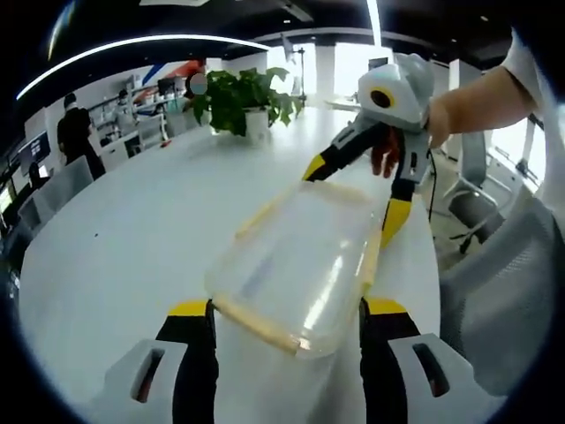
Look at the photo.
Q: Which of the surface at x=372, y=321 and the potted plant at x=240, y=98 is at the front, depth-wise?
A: the surface at x=372, y=321
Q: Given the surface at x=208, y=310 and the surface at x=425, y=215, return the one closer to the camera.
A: Closer: the surface at x=208, y=310
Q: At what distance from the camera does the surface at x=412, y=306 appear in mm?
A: It's 157 millimetres away.
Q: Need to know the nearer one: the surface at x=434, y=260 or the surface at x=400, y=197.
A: That's the surface at x=400, y=197.
